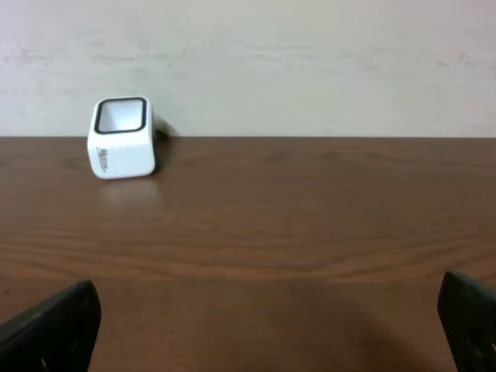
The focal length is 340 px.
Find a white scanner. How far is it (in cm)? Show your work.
Position in the image: (123, 140)
Edge pixels: (88, 140), (154, 135)
Span in the image = √((154 - 88)² + (140 - 135)²) = 66 px
True span ≈ 8.7 cm
Depth = focal length · true span / span in the image = 340 · 8.7 / 66 = 44.8 cm
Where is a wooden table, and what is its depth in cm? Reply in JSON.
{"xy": [328, 218], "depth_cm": 39.7}
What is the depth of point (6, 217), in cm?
40.6
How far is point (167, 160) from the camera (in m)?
0.529
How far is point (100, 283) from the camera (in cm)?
31.5
